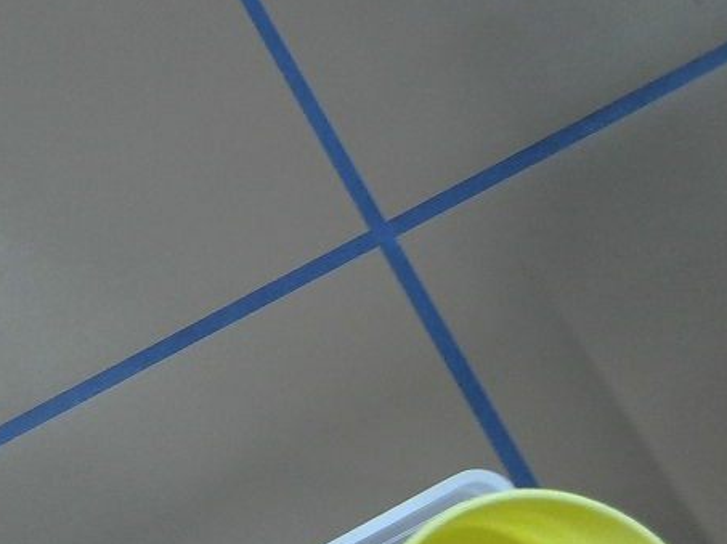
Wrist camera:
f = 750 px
<question>What depth does the camera see pixel 215,467 at? I need it in centimetres.</question>
<answer>38 cm or so.</answer>
<question>Estimate the camera's range to pixel 79,236. I need it in centimetres.</question>
<answer>Depth: 41 cm.</answer>
<question>depth of pixel 360,302
I need it in centimetres.</question>
<answer>Roughly 39 cm from the viewpoint.</answer>
<question>I want to know how far pixel 673,48 is from pixel 47,300. I need it in centimetres.</question>
<answer>36 cm</answer>
